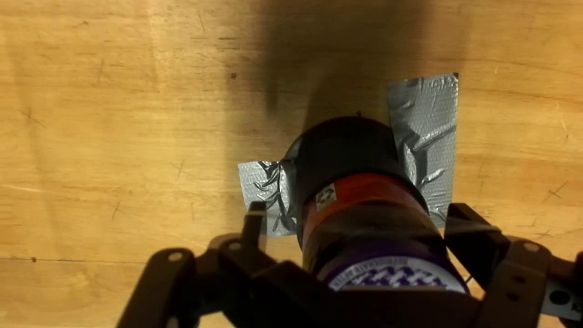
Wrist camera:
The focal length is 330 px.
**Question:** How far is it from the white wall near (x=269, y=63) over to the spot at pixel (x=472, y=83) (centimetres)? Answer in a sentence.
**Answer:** I can't answer that: there isn't a white wall in the photo.

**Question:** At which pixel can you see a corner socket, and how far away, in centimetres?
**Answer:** I don't see the corner socket anywhere in the frame.

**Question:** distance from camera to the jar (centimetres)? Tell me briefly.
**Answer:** Roughly 15.4 centimeters from the viewpoint.

